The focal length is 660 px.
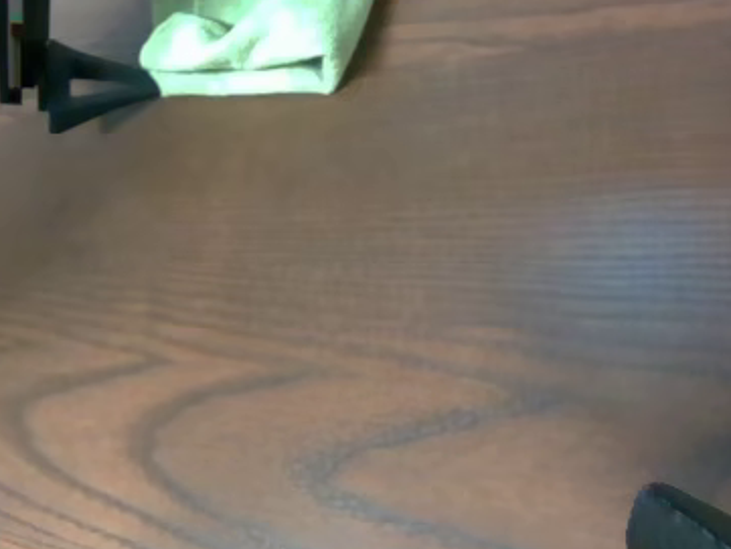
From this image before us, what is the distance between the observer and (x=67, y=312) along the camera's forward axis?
0.369m

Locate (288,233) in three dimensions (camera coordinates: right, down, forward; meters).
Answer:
(-0.041, -0.021, 0.341)

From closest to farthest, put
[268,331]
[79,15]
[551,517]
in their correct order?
[551,517] < [268,331] < [79,15]

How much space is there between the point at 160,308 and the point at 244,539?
13.4cm

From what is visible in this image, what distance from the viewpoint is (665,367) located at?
0.254 metres

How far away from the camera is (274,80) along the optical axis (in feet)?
1.256

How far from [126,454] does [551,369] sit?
0.668 feet

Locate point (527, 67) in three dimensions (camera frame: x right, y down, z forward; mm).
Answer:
(79, -102, 338)

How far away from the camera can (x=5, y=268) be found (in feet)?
1.332

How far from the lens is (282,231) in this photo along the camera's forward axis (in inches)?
13.50

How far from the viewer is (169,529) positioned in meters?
0.287

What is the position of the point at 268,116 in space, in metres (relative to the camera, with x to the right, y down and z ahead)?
(-0.058, -0.092, 0.385)

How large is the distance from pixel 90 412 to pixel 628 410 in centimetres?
25.6

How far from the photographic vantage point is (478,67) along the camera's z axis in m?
0.348

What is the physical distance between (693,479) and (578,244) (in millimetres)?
101

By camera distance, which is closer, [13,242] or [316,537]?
[316,537]

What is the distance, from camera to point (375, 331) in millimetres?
300

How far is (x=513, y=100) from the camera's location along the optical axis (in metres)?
0.332

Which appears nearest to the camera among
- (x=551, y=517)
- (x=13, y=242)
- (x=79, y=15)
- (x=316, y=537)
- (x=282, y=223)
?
(x=551, y=517)

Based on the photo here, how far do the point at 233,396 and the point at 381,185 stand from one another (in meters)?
0.127

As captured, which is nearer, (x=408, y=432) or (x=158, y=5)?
(x=408, y=432)

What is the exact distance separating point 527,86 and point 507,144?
35mm

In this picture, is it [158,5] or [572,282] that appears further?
[158,5]
